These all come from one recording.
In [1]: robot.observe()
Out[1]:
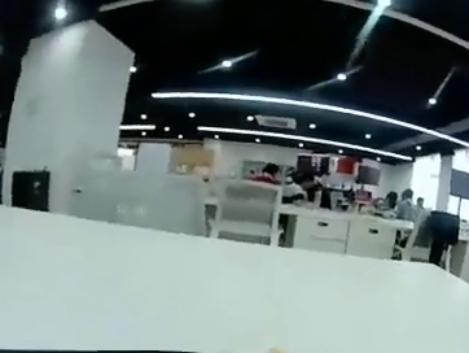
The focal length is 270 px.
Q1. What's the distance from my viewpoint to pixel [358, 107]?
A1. 15.4 feet

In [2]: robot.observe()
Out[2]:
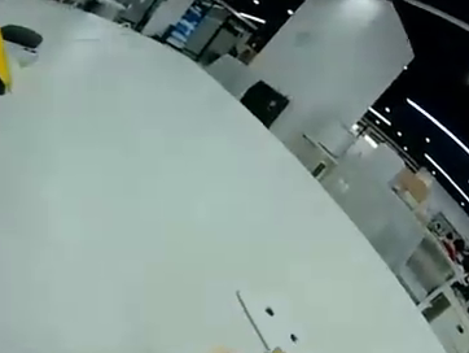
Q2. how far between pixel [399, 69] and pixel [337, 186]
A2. 9.4 feet

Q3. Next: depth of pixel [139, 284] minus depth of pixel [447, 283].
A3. -3.8 feet

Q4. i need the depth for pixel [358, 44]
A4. 7.7 feet

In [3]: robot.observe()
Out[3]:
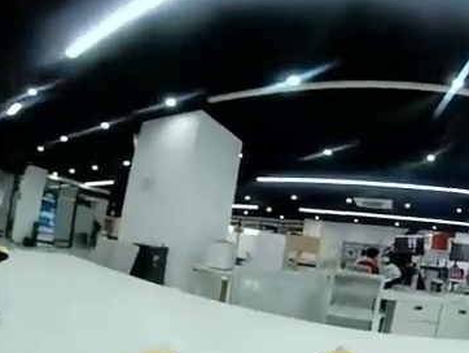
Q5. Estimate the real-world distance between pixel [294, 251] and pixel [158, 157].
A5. 6.5 feet

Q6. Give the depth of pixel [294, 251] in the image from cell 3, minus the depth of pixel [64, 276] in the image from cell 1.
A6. 9.2 feet

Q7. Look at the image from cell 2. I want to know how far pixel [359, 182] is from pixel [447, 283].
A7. 4.2 feet

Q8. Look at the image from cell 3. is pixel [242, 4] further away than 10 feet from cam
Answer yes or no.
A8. no

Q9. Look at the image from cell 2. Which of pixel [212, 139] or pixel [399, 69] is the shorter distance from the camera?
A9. pixel [212, 139]

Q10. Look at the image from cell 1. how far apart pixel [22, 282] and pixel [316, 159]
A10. 15.7 feet

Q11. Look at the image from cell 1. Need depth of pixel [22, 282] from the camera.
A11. 0.9 feet

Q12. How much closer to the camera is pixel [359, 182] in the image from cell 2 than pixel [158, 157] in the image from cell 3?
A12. 7.7 feet

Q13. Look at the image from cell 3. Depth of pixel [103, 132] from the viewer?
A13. 15.2 feet

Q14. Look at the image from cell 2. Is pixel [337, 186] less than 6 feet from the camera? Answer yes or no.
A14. yes

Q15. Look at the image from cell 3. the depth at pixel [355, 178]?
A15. 15.6 feet

